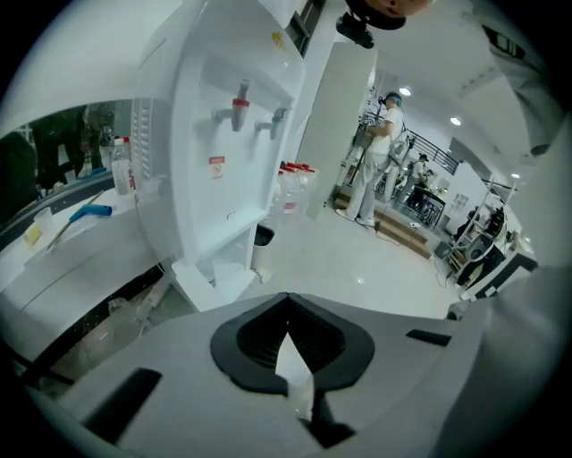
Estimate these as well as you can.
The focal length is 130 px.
Let me know the depth of point <371, 212>. No need to be exact.

The camera sees point <371, 212> at a depth of 1644 millimeters.

Roughly how far is point <281, 283> from point <204, 181> in the actual scene? No need to be exact.

In the real scene, point <281, 283> and point <204, 181> are separated by 636 millimeters, point to point.

Point <236, 202>: more than 200 millimeters from the lens or not?

yep

Which is nearer to us in this shot, point <342, 128> or point <204, 181>?

Checking point <342, 128> against point <204, 181>, the one with less depth is point <204, 181>.

Quick one: depth of point <281, 283>? No need to be exact.

Along the camera's viewing axis, point <281, 283> is 700 millimeters out.

How long would a straight line from point <237, 296> to point <236, 202> be? No need to be exact.

The straight-line distance between point <237, 296> and point <236, 202> is 439 millimeters.

Verify: point <237, 296> has smaller depth from the camera than point <375, 222>.

yep

